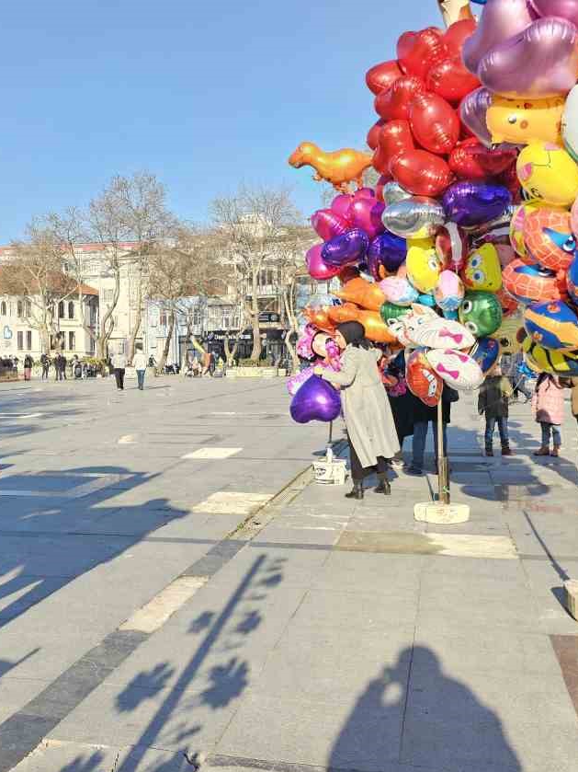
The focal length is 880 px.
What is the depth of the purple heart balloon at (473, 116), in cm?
585.2
